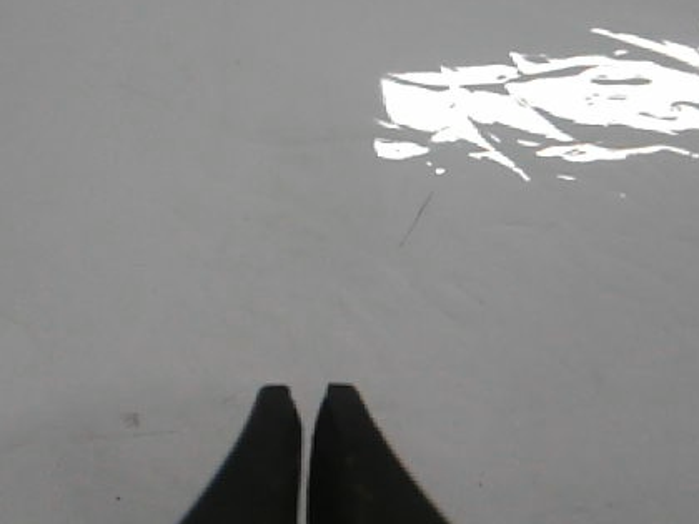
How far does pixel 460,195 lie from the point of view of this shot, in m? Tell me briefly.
Somewhere near 0.209 metres.
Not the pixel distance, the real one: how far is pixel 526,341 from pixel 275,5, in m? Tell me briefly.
Around 0.115 metres, point to point.
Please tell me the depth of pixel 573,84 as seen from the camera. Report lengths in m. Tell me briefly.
Depth: 0.222 metres.
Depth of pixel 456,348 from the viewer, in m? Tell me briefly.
0.196 metres from the camera.
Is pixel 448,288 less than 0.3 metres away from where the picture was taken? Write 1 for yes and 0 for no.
1
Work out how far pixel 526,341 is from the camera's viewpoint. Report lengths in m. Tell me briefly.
Approximately 0.196 metres.
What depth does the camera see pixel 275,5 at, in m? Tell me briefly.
About 0.228 metres from the camera.
